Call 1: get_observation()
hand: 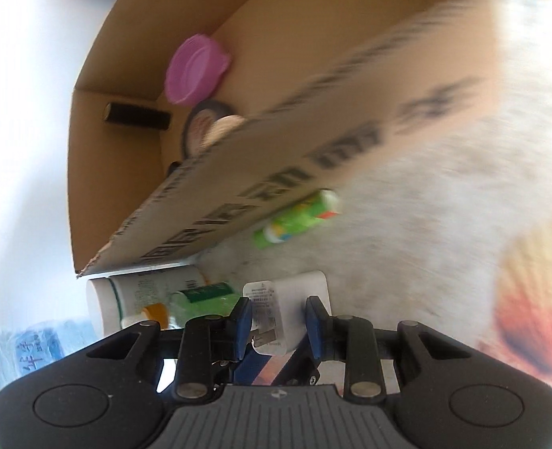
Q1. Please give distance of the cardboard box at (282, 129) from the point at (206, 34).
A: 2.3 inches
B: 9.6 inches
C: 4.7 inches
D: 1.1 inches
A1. B: 9.6 inches

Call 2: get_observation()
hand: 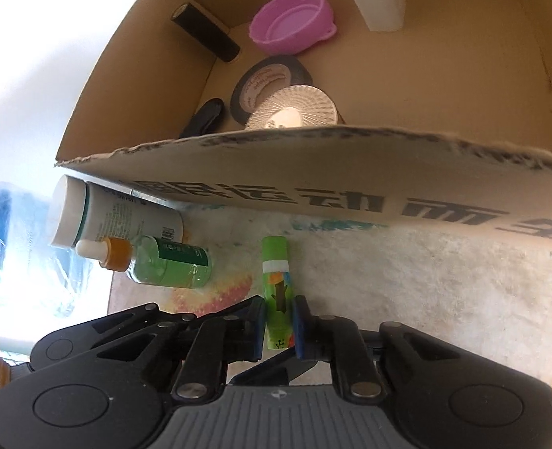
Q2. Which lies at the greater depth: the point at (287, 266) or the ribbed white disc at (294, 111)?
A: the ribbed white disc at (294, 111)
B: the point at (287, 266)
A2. B: the point at (287, 266)

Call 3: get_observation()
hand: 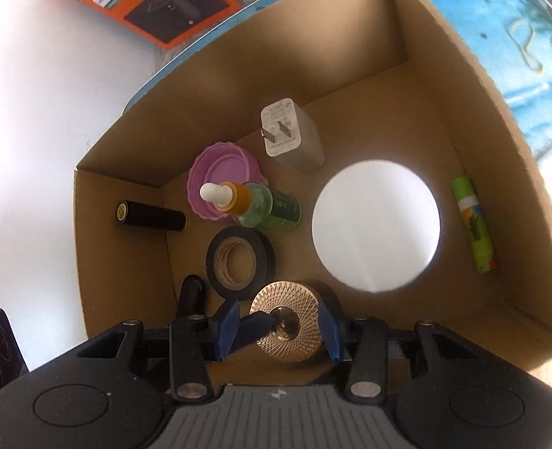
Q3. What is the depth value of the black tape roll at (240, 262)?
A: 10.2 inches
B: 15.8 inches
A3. A: 10.2 inches

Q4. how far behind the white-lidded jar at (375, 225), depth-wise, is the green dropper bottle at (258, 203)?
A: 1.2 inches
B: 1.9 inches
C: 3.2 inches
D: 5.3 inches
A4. C: 3.2 inches

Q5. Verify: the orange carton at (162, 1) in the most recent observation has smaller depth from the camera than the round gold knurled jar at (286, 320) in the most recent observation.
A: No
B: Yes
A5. A: No

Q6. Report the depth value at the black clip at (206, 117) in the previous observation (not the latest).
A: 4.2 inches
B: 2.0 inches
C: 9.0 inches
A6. C: 9.0 inches

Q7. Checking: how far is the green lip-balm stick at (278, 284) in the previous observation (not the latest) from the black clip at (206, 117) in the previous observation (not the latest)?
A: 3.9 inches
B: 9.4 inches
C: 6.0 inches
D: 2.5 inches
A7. C: 6.0 inches

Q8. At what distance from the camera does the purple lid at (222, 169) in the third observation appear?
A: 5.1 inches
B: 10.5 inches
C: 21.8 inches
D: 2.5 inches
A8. B: 10.5 inches

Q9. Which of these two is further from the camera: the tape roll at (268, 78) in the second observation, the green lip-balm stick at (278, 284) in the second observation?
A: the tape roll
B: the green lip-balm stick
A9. A: the tape roll

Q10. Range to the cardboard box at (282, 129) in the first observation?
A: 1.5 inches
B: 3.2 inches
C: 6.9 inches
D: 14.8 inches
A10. B: 3.2 inches

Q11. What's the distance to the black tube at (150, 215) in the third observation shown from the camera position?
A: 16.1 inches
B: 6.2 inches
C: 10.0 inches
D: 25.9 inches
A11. C: 10.0 inches

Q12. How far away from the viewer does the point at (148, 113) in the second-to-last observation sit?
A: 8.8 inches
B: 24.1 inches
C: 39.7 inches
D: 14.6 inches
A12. A: 8.8 inches

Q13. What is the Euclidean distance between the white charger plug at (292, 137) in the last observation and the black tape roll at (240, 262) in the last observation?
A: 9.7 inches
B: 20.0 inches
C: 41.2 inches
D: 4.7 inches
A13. D: 4.7 inches

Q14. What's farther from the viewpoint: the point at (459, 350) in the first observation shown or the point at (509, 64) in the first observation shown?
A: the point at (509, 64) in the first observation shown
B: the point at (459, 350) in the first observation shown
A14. A: the point at (509, 64) in the first observation shown

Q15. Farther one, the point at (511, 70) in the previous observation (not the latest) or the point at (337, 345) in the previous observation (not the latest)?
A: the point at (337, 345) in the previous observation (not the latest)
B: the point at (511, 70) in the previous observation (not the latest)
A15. B: the point at (511, 70) in the previous observation (not the latest)

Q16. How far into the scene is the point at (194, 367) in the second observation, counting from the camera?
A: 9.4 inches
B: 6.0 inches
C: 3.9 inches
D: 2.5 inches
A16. D: 2.5 inches

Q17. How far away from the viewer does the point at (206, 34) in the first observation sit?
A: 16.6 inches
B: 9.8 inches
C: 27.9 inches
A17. B: 9.8 inches

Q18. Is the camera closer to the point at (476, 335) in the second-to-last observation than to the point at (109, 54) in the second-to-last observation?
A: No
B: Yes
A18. B: Yes

